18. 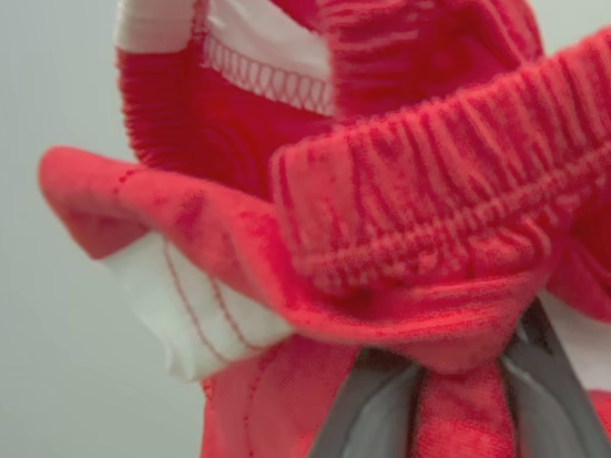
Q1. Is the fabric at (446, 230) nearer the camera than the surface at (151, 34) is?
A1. yep

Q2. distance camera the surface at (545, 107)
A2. approx. 61 millimeters

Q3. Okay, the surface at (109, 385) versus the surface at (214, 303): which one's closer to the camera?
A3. the surface at (214, 303)

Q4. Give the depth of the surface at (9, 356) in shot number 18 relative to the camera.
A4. approx. 558 millimeters

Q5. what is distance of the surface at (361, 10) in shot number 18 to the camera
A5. approx. 69 millimeters

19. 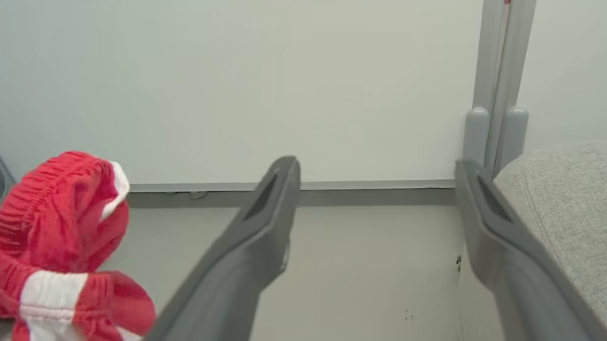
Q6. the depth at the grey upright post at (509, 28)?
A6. approx. 552 millimeters

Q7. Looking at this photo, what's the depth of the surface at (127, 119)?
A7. approx. 763 millimeters

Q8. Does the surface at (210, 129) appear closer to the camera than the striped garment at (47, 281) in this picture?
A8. nope

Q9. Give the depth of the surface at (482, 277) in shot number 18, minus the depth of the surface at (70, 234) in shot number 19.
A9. -135 millimeters

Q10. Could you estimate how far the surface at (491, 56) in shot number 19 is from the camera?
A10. approx. 584 millimeters

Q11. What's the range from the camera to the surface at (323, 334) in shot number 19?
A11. approx. 598 millimeters

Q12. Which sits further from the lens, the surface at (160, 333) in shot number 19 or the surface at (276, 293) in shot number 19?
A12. the surface at (276, 293) in shot number 19

